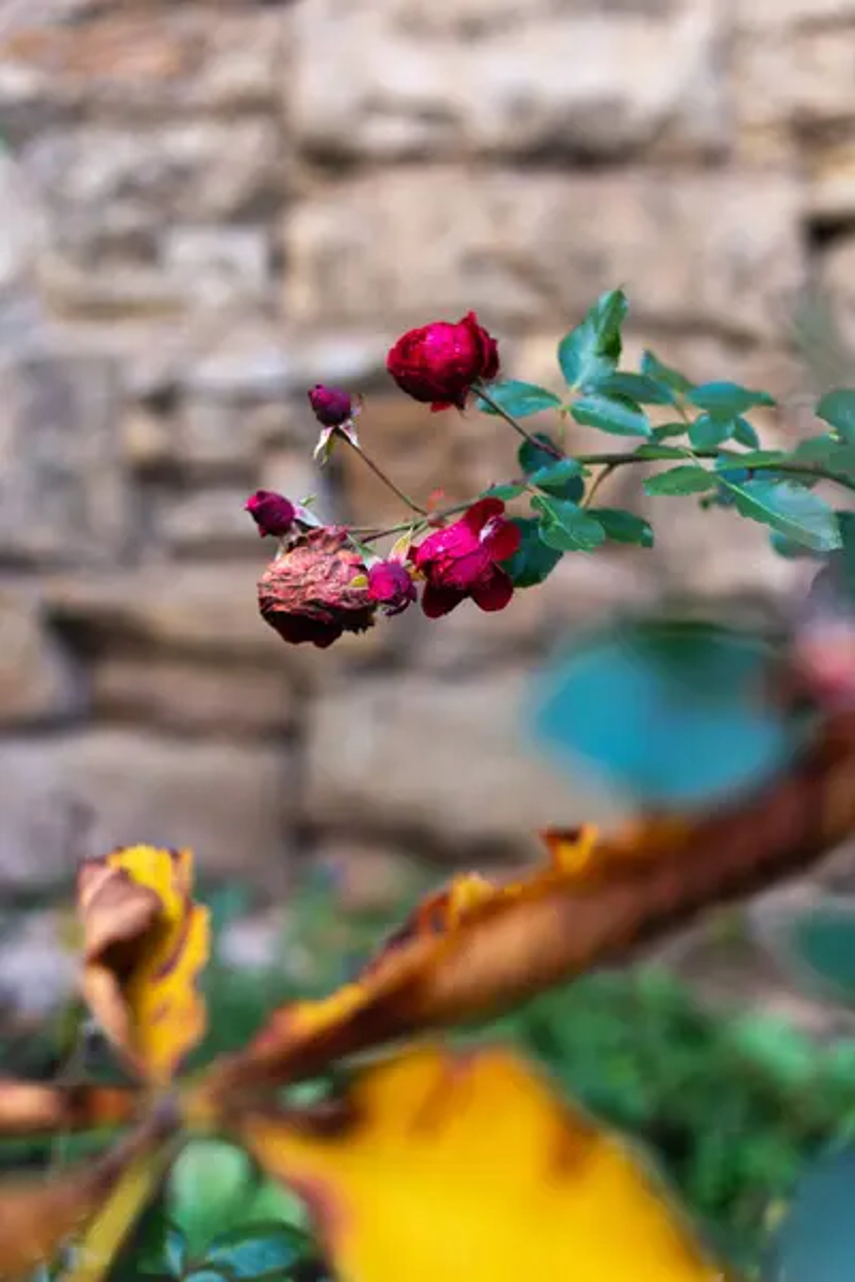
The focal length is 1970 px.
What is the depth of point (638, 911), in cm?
39.2
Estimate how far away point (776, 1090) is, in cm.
165.5
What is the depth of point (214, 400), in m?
1.91
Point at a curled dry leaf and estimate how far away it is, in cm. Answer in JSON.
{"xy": [144, 954], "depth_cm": 48.5}
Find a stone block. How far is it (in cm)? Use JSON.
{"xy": [548, 248], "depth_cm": 184.9}
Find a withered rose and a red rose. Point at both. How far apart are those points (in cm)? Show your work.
Withered rose: at (317, 590), depth ≈ 52.6 cm
Red rose: at (469, 560), depth ≈ 53.7 cm
Offset across the image ≈ 4.2 cm
Depth offset = 53.7 − 52.6 = 1.1 cm
Straight-line distance = √(offset across the image² + depth offset²) = √(4.2² + 1.1²) = 4.3 cm
